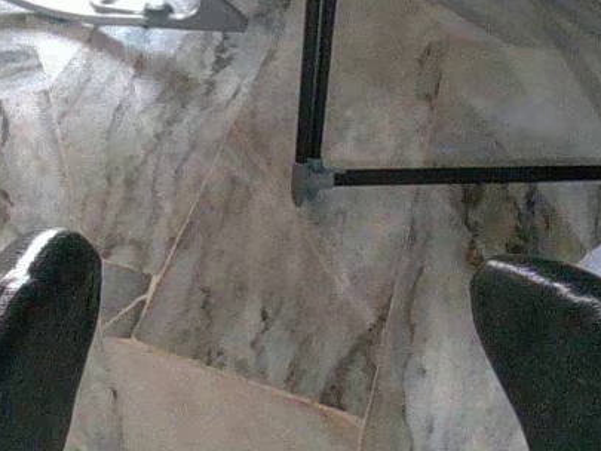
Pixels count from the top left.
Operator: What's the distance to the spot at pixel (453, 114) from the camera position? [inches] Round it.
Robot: 41 in
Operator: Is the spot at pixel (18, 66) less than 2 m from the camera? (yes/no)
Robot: Yes
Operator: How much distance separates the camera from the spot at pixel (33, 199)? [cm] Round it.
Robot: 84 cm
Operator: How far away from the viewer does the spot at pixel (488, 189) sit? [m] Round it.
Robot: 0.96 m
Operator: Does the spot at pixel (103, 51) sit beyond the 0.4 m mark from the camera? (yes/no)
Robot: Yes
